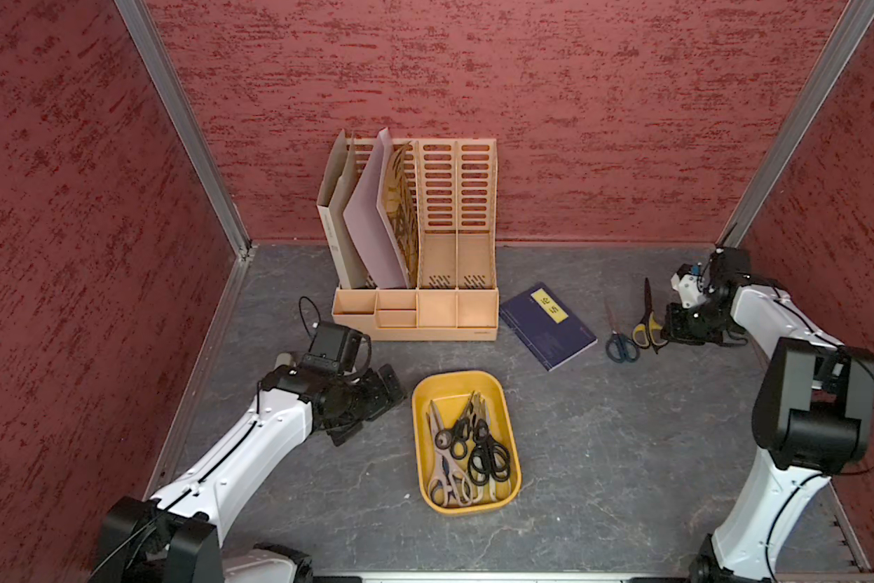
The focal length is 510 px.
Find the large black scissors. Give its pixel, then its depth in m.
(488, 459), 0.857 m
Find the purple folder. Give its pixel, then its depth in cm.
(364, 217), 95.7 cm
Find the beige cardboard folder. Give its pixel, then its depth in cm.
(341, 244), 92.9 cm
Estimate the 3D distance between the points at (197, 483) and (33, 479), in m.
0.391
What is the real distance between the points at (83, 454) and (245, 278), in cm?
51.4
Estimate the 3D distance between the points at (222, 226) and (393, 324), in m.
0.493
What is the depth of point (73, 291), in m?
0.732
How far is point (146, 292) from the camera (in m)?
0.902
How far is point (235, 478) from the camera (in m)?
0.476
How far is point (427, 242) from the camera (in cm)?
123.4
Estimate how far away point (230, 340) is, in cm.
106.3
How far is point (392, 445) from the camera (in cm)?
92.3
